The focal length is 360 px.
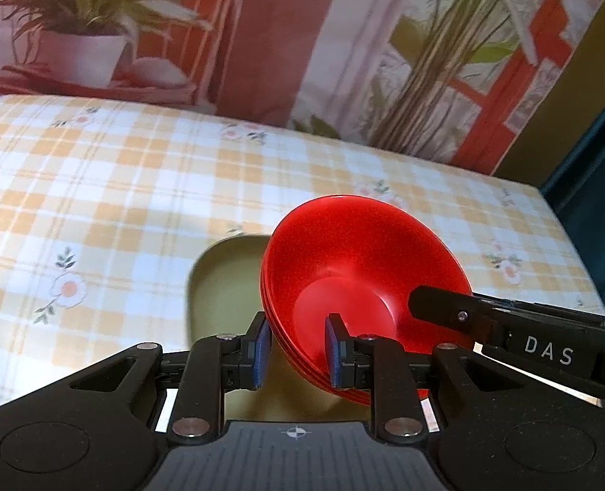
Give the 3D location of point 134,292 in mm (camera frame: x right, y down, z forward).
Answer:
(-130, 37, 258)

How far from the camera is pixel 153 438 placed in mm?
55

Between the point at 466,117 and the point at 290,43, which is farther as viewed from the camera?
the point at 466,117

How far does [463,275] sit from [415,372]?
0.12 m

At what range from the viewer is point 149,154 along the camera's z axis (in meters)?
0.35

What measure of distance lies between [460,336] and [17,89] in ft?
2.24

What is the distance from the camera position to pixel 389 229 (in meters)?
0.21

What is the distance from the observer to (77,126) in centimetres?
34.5

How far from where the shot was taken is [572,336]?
0.316 ft

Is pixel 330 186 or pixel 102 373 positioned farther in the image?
pixel 330 186

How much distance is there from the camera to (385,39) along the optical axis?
43.2cm

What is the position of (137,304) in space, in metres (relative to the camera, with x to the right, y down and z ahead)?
(-0.126, 0.046, 0.252)

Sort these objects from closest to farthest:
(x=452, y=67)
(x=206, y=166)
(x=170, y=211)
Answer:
(x=170, y=211) < (x=206, y=166) < (x=452, y=67)

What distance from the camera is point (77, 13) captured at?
1.138ft

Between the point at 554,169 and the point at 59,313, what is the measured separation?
94.9 cm

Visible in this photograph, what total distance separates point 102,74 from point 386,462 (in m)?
0.57

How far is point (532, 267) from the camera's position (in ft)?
1.44

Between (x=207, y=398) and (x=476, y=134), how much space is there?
61.7 cm

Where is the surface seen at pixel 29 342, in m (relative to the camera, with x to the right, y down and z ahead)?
(-0.198, 0.073, 0.200)

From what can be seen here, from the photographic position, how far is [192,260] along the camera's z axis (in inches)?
11.51

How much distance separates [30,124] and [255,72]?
0.32 metres

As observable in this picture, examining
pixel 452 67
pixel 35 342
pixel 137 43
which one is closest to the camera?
pixel 35 342

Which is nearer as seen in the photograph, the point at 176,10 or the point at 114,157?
the point at 114,157
